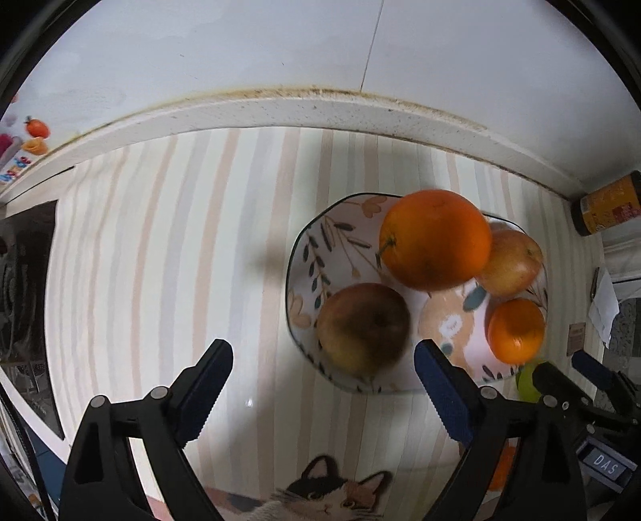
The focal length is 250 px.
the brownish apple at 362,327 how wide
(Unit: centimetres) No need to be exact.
about 6 cm

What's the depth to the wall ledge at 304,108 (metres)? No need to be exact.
about 0.19 m

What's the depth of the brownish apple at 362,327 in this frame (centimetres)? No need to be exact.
about 13 cm

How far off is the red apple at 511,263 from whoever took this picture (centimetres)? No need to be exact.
about 15 cm

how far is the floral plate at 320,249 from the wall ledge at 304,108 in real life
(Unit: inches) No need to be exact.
about 5 in

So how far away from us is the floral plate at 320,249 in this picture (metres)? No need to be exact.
about 0.19 m

